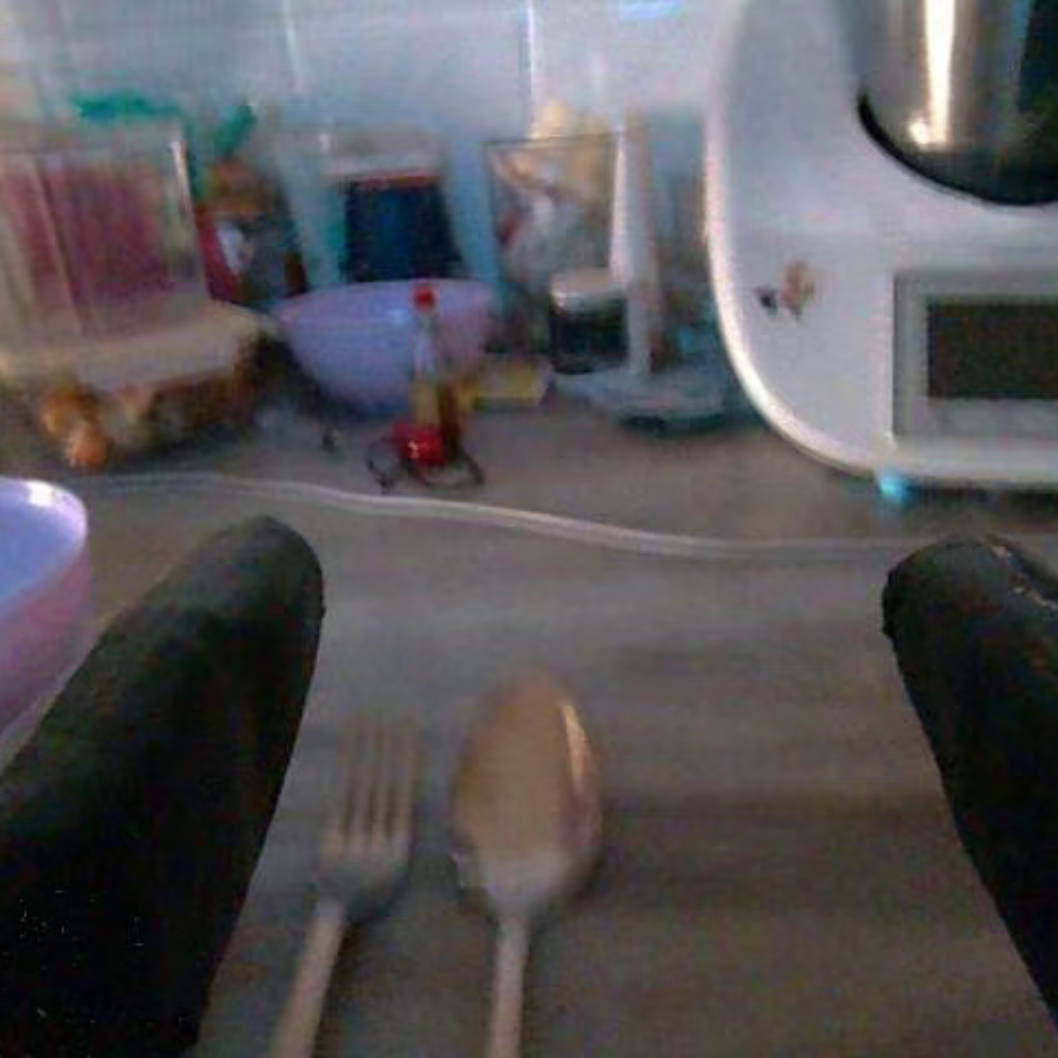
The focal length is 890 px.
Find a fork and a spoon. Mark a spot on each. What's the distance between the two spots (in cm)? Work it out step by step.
Fork: pixel (364, 843), depth ≈ 22.3 cm
Spoon: pixel (527, 810), depth ≈ 22.3 cm
Offset across the image ≈ 4.2 cm
Depth offset = 22.3 − 22.3 = 0.0 cm
Total distance = √(offset across the image² + depth offset²) = √(4.2² + 0.0²) = 4.2 cm
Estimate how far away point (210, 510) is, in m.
0.435
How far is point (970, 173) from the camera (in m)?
0.409
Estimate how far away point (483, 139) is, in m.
0.626
